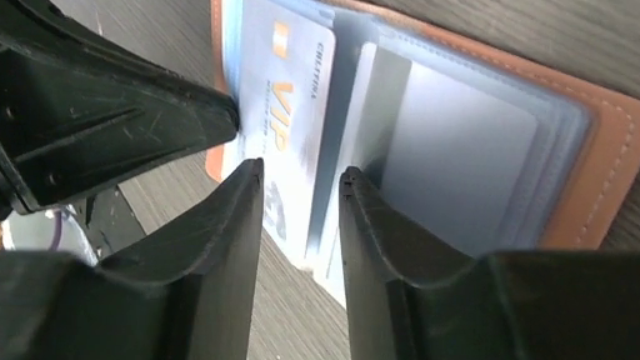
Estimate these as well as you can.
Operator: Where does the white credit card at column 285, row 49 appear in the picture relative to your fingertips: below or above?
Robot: above
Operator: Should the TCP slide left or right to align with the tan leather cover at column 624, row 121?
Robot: right
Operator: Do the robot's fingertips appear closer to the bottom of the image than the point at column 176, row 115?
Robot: yes
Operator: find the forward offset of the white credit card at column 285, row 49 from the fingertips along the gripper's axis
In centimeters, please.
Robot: 4.1
